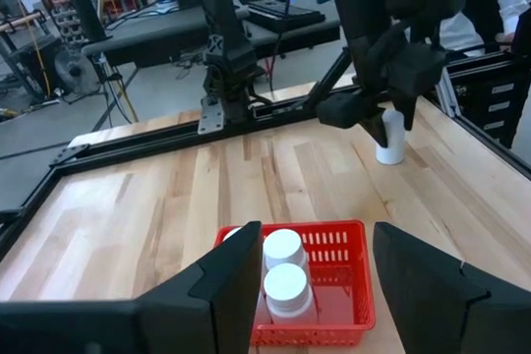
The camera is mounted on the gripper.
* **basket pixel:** 351,294
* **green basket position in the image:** Green basket not visible
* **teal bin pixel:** Not in the image
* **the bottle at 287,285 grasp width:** 42mm
